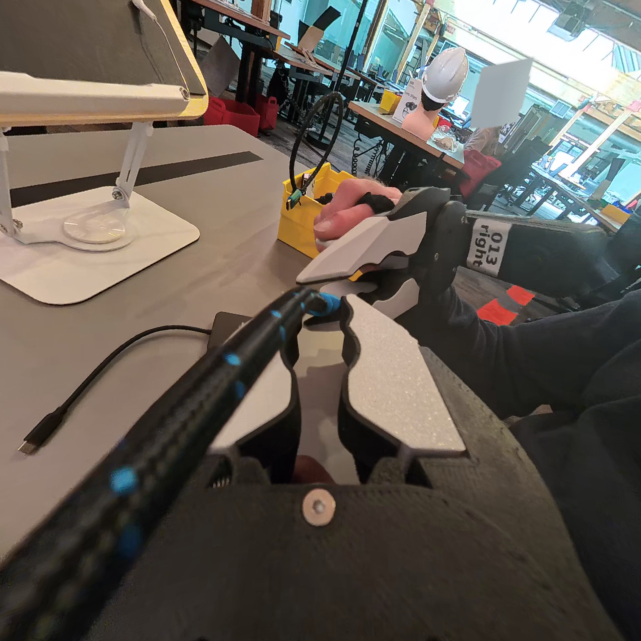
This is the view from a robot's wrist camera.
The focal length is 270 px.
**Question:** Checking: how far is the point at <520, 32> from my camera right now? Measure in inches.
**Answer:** 188.4

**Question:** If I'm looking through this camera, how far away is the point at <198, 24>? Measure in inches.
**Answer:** 69.6

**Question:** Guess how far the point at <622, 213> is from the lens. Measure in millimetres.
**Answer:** 2976

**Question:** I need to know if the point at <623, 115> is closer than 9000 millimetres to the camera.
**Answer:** yes

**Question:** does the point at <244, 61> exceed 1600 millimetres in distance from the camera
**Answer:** yes

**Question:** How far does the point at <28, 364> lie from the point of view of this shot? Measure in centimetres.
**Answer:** 23.6

